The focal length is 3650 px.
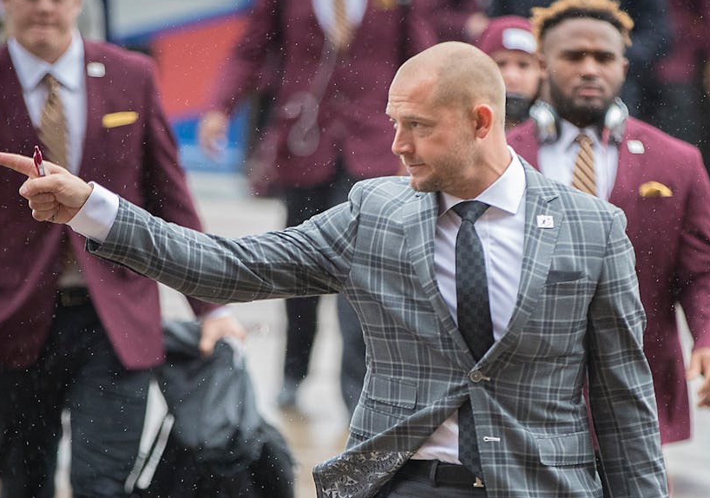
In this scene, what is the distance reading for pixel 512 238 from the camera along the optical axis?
301 inches

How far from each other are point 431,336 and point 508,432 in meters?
0.27

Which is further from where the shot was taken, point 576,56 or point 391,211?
point 576,56

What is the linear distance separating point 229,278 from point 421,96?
1.95ft

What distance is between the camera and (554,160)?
9623mm

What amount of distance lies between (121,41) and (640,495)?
2741 centimetres

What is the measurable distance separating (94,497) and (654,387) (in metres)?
1.68

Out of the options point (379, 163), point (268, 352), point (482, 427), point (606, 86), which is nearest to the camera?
point (482, 427)

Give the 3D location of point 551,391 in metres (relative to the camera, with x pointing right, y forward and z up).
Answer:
(0.41, 7.57, -0.30)

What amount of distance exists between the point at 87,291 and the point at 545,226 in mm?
2900

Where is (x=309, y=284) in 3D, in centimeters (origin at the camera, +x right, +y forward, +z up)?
(-10, 784, -8)

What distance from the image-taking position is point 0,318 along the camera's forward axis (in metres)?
10.1

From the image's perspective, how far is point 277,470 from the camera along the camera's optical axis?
10550 mm

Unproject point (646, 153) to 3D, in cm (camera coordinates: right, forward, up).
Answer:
(76, 953, 25)

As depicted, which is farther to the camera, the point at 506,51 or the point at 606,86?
the point at 506,51

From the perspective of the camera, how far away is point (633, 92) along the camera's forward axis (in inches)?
677

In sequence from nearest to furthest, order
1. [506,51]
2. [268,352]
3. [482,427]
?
[482,427] → [506,51] → [268,352]

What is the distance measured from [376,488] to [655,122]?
15956 millimetres

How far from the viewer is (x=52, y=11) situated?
10285 millimetres

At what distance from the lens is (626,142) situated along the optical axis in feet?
31.4

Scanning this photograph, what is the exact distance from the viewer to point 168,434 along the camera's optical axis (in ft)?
34.9

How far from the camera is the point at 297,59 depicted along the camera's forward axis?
16.9 meters
